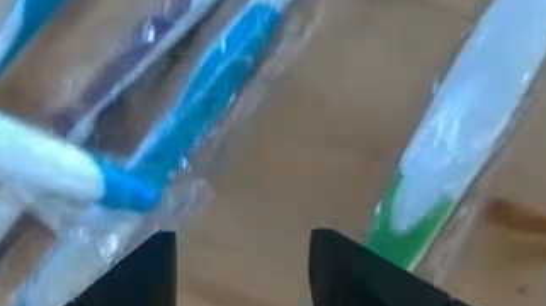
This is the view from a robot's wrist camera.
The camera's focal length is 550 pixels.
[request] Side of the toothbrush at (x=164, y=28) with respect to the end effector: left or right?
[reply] left
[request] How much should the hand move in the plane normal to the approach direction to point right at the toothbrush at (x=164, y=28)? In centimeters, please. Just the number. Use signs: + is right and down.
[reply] [-2, -4]
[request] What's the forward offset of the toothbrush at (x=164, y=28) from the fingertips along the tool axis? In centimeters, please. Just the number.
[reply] 3
